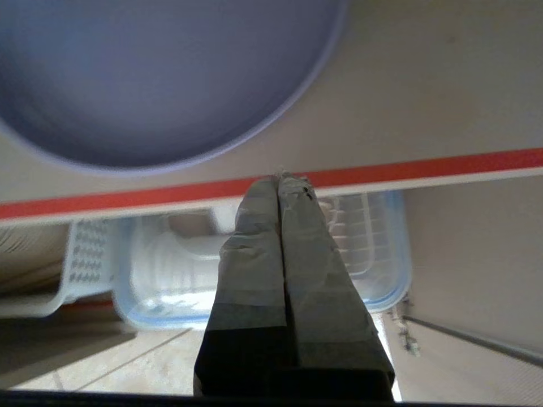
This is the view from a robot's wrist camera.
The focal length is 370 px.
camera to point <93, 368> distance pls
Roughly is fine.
approx. 26 in
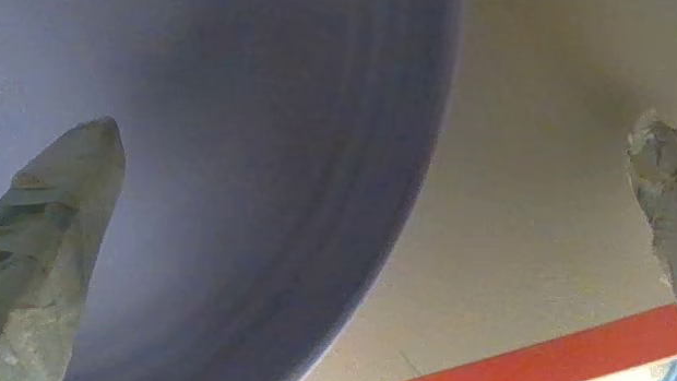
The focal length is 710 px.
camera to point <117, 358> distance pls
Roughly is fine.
approx. 6 in
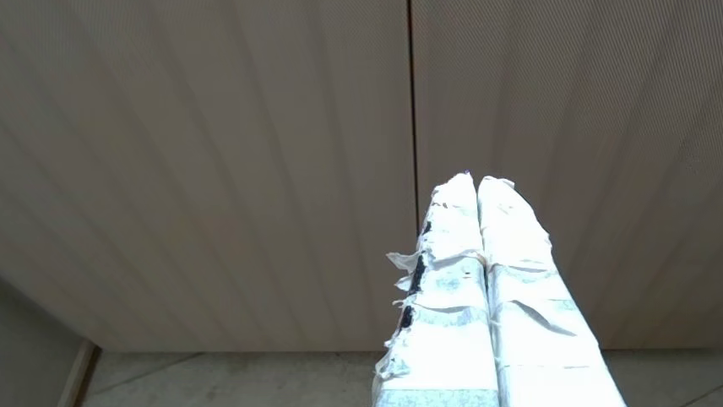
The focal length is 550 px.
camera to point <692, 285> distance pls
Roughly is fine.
approx. 22 in
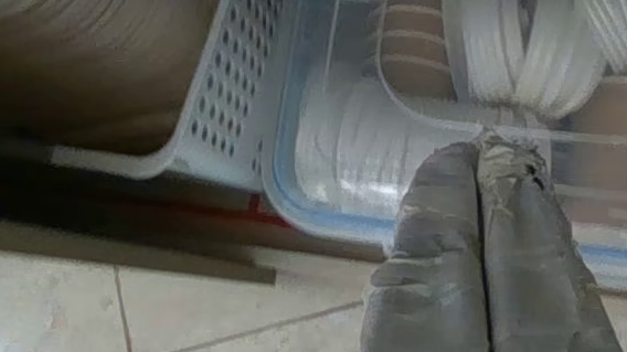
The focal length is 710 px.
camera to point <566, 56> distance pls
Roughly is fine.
approx. 16 in
